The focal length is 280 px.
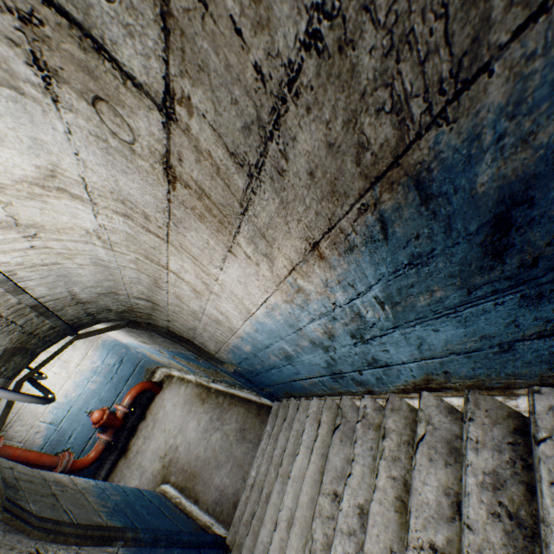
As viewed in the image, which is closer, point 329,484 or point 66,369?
point 329,484

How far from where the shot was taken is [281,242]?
101 cm

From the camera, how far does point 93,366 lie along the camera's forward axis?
5.19 m

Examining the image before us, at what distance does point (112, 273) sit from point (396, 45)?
1688 mm

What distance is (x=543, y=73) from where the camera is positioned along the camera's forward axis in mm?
427

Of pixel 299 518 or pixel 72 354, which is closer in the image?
pixel 299 518

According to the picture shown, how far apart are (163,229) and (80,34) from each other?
692 millimetres

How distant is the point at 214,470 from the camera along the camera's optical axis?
4.10 meters

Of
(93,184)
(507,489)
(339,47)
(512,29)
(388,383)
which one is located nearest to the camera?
(512,29)

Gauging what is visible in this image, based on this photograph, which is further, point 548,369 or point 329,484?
point 329,484

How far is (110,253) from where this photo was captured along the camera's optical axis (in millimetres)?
1407

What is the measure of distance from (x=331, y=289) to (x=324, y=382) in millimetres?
1500

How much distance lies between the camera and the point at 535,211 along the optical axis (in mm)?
598

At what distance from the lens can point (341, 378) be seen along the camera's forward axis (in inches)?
82.9

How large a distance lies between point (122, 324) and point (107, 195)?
171 centimetres

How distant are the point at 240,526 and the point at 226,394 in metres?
1.98

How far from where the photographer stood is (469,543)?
1128 millimetres

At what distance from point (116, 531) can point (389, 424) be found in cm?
250

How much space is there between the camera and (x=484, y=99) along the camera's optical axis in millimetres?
477

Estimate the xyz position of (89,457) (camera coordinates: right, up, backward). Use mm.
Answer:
(-3280, -3159, -4848)

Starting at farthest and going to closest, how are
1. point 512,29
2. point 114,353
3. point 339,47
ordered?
1. point 114,353
2. point 339,47
3. point 512,29

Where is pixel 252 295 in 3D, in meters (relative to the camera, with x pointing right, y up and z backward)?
(-0.13, -0.10, -1.47)

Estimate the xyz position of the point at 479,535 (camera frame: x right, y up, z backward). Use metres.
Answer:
(0.82, -1.04, -1.12)
